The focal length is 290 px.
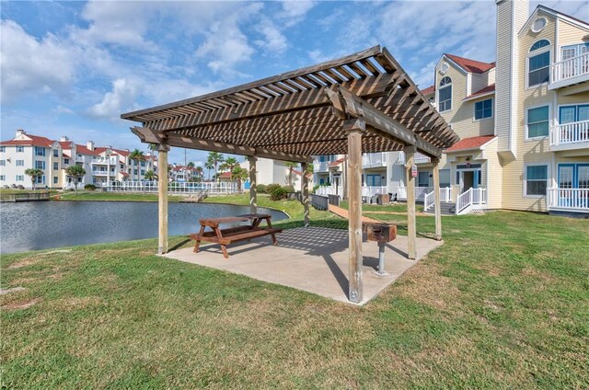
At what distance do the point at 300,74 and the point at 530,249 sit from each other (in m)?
6.65

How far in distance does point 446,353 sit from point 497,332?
0.83 meters

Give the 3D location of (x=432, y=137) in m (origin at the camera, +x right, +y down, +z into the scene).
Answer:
(3.36, -1.40, 7.16)

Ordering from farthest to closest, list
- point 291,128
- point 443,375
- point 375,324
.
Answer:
point 291,128 → point 375,324 → point 443,375

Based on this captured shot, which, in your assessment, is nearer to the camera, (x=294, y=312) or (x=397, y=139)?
(x=294, y=312)

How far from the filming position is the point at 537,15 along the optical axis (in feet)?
48.2

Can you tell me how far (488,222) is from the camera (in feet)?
39.5

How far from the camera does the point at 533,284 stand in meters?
4.49

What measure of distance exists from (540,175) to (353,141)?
15.7 meters

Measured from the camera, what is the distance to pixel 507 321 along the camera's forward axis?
11.0 feet

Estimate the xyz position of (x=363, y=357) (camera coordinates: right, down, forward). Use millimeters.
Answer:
(631, 1474, 2664)

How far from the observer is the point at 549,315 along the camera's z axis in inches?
138

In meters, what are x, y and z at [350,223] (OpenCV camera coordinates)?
(0.73, 0.38, 3.86)

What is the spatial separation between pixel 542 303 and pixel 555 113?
14.6 metres

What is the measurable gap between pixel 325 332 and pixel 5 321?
138 inches

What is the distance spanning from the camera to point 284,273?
504 centimetres

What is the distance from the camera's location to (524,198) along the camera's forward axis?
1525 centimetres

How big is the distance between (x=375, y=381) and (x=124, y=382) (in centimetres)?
199

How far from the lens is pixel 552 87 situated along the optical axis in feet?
45.1

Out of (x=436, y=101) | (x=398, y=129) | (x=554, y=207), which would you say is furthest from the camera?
(x=436, y=101)

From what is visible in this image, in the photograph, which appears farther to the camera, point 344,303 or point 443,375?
point 344,303

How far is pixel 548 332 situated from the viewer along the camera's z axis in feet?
10.2

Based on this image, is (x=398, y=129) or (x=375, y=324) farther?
(x=398, y=129)
